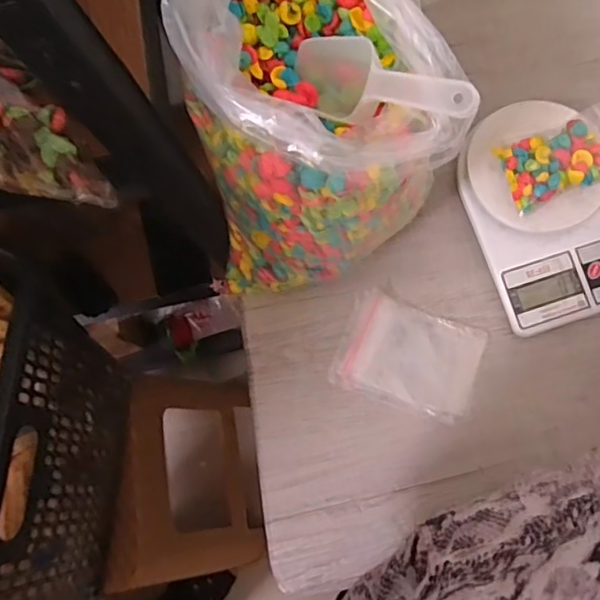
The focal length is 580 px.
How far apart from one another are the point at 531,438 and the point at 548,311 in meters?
0.115

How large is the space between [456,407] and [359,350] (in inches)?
3.99

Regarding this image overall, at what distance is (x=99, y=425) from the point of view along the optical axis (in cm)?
76.4

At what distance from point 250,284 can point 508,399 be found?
0.263 m

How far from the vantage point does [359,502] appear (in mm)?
504

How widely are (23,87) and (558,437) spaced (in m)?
0.501

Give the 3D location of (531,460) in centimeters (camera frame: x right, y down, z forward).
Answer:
(20.6, 14.1, 48.2)

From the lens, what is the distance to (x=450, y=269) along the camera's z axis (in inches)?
21.31

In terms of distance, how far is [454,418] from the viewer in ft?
1.649

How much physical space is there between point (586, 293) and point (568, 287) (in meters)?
0.018

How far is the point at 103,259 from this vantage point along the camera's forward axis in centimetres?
93.3

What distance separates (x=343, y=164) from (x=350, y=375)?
0.789 ft

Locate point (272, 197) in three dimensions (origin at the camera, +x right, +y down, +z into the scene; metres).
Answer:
(-0.014, -0.069, 0.393)

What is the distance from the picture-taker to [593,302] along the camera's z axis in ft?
1.618

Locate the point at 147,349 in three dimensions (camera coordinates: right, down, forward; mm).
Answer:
(-303, 102, 1300)

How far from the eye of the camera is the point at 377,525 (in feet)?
1.622

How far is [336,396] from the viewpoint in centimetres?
52.8

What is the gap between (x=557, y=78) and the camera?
564 mm
